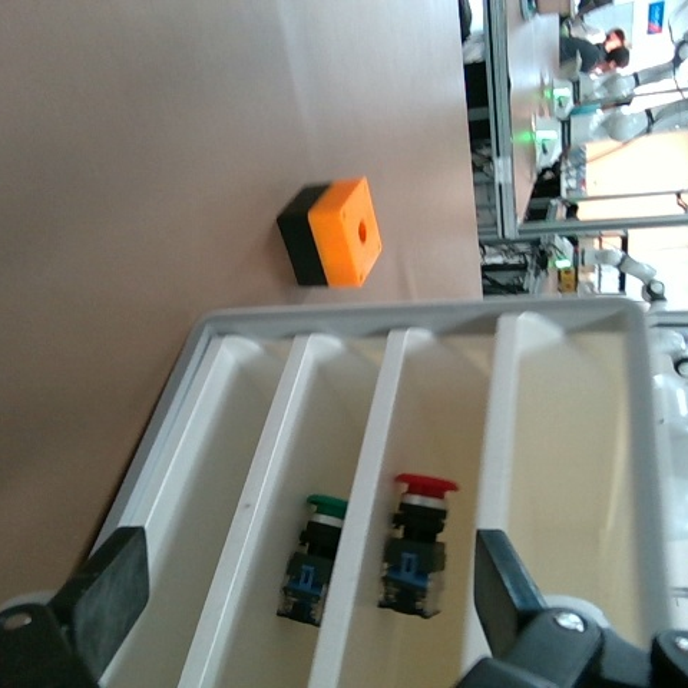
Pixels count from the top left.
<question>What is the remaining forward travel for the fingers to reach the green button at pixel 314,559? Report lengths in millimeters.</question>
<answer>Around 177 mm forward.</answer>
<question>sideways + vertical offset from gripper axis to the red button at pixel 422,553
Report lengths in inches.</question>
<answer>Move 2.1 in right and 2.7 in down.</answer>
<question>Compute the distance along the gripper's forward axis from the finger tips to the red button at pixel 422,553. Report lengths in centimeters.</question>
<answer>The red button at pixel 422,553: 14.9 cm.</answer>
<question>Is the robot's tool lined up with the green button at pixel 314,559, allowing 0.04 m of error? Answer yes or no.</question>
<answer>no</answer>
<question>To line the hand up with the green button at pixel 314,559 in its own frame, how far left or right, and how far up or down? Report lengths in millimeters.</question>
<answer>It's 9 mm left and 85 mm down.</answer>
